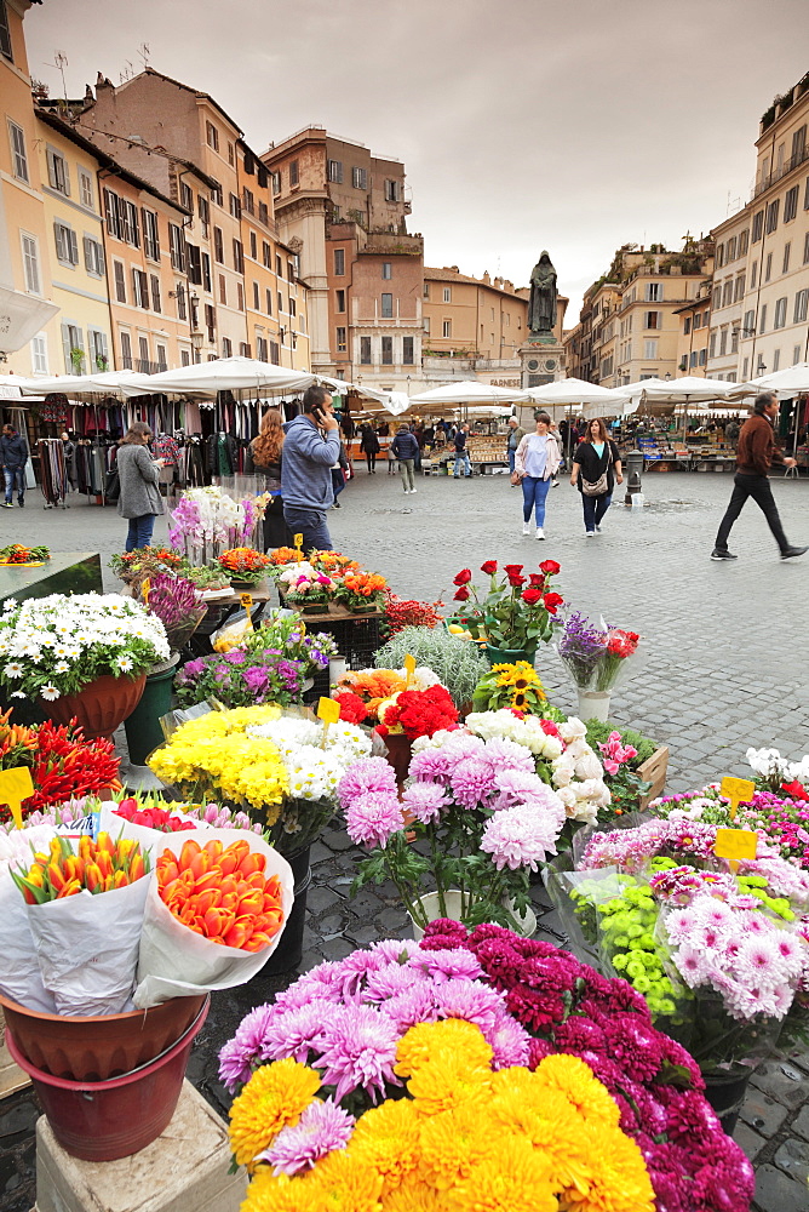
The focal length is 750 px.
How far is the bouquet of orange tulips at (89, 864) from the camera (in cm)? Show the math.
Edge pixels: (12, 878), (147, 853)
Physical size ≈ 25.8 cm
Size in pixels = √((147 - 12)² + (878 - 853)²) = 137 px
Distance = focal length × physical size / size in pixels = 750 × 25.8 / 137 = 141.2 cm
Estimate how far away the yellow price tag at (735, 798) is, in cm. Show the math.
Edge pixels: (731, 776), (731, 819)
Physical size ≈ 11.5 cm
Size in pixels = 819 - 776 = 43 px
Distance = focal length × physical size / size in pixels = 750 × 11.5 / 43 = 200.6 cm
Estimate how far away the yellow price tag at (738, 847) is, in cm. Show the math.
Edge pixels: (714, 845), (757, 845)
Physical size ≈ 9.9 cm
Size in pixels = 757 - 714 = 43 px
Distance = focal length × physical size / size in pixels = 750 × 9.9 / 43 = 172.7 cm
